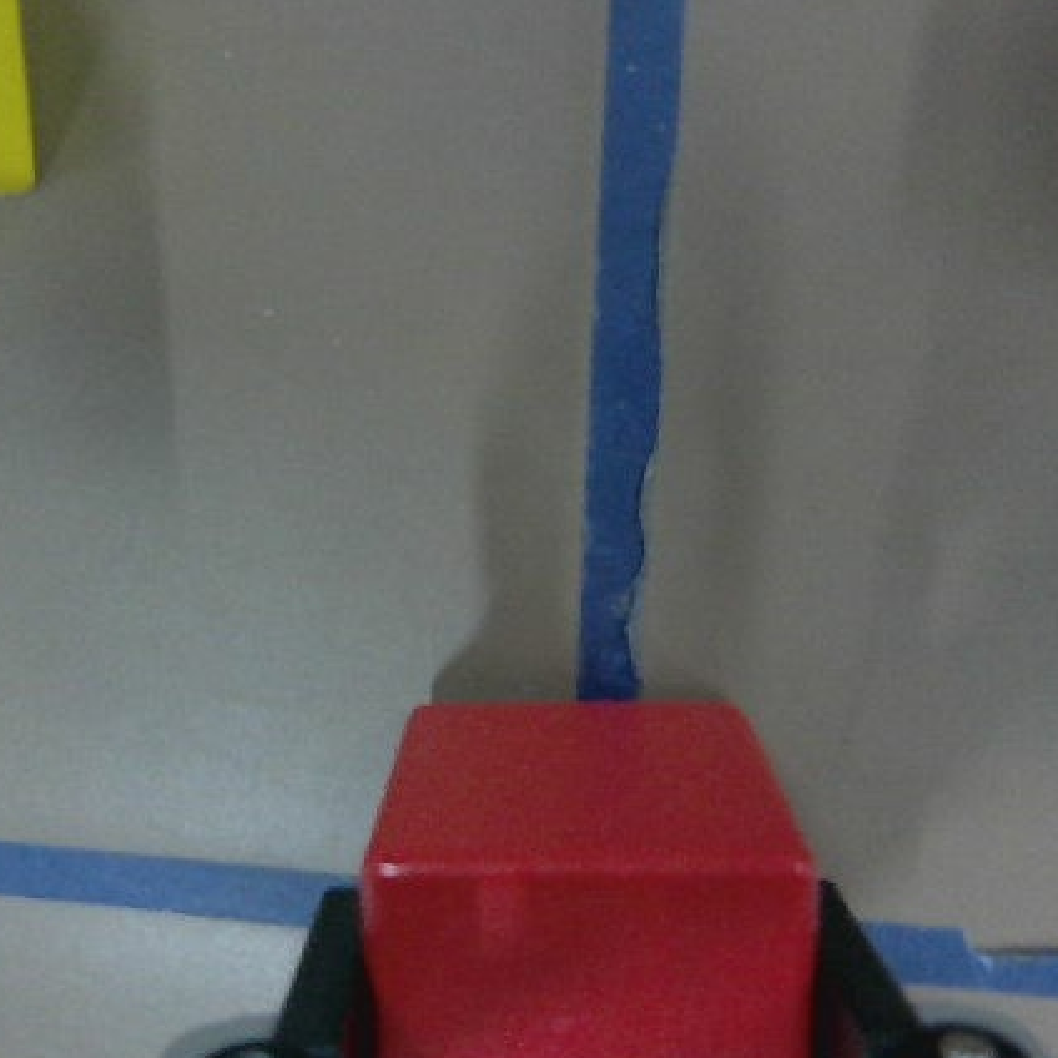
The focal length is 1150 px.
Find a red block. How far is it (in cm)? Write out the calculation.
Position in the image: (592, 879)
Edge pixels: (365, 915), (817, 915)
Size in the image = 817 - 365 = 452 px
Actual size ≈ 5.0 cm
Distance = focal length * actual size / size in the image = 1150 * 5.0 / 452 = 12.7 cm
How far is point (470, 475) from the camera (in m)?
0.168
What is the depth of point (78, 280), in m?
0.170
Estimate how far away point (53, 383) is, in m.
0.174
